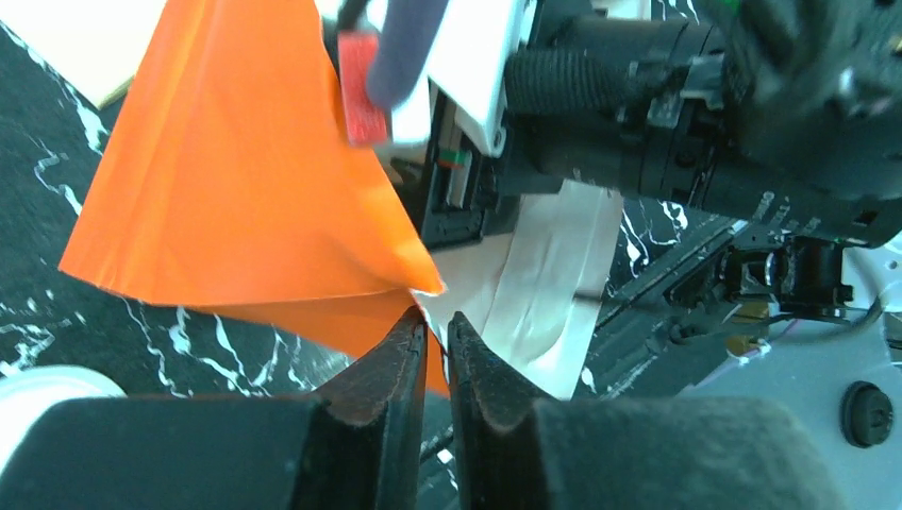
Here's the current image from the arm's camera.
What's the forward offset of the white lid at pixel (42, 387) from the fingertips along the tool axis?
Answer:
about 3.8 centimeters
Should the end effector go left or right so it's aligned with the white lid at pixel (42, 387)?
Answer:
left
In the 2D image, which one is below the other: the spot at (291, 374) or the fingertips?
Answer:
the spot at (291, 374)
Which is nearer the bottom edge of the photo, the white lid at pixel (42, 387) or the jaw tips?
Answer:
the white lid at pixel (42, 387)
